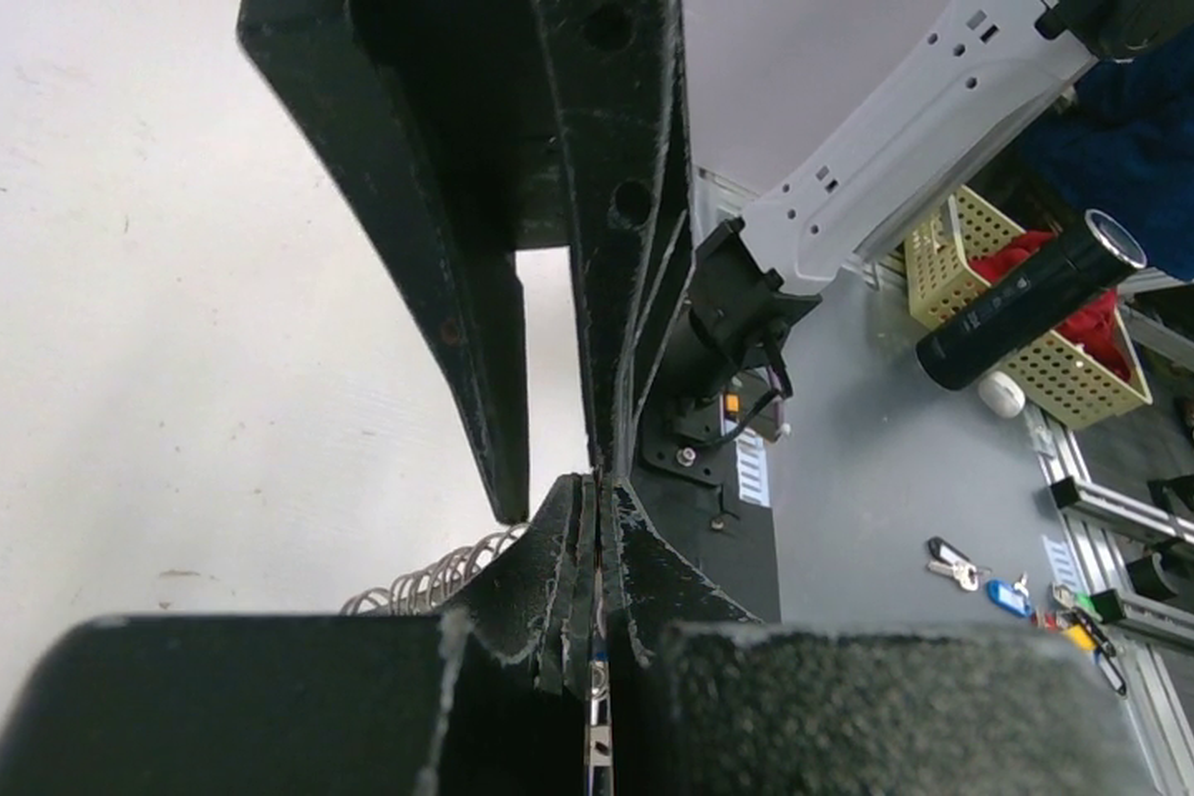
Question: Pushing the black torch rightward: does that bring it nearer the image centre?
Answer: no

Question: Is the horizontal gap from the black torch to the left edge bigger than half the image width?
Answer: yes

